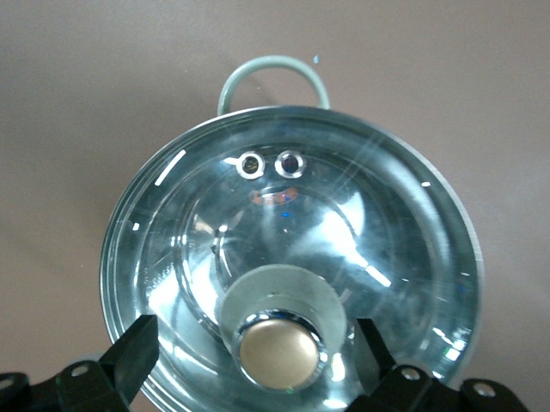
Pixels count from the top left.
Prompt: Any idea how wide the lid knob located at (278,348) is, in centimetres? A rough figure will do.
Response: About 4 centimetres

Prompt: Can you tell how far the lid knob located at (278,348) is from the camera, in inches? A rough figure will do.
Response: About 6 inches

